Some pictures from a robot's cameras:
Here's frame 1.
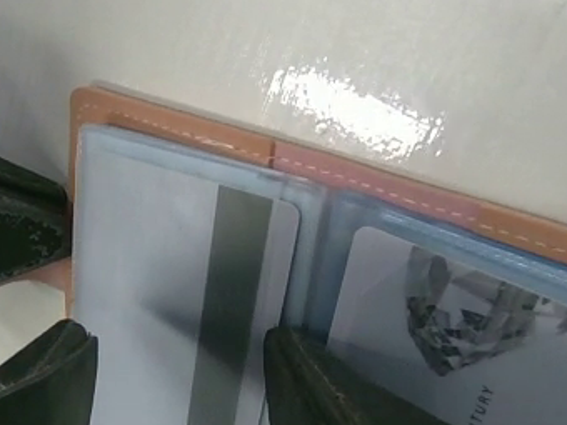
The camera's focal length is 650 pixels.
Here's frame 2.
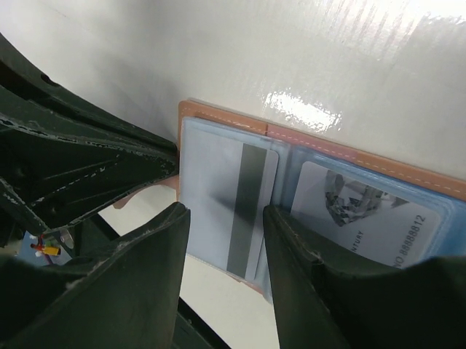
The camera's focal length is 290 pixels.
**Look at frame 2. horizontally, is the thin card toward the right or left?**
right

